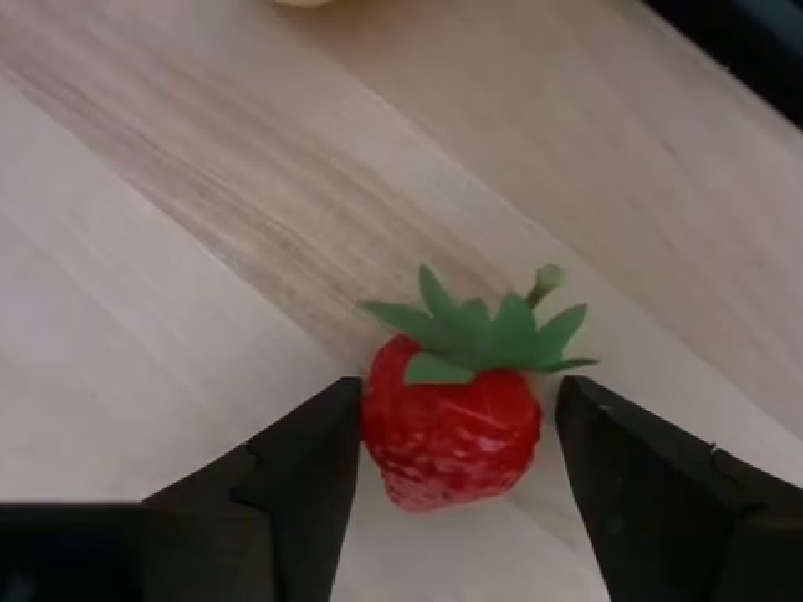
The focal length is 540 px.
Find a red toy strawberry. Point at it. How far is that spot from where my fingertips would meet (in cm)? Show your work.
Where the fingertips would meet: at (465, 401), depth ≈ 11.0 cm
Red toy strawberry: at (452, 412), depth ≈ 8.5 cm
Forward = object depth − fingertip depth = 8.5 − 11.0 = -2.5 cm
Right of the fingertips ≈ -0.4 cm
Down from the fingertips ≈ -0.2 cm
Total distance = √(forward² + right² + down²) = √((-2.5)² + (-0.4)² + (-0.2)²) = 2.5 cm
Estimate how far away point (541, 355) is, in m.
0.097
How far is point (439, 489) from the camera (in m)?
0.089
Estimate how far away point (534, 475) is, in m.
0.102
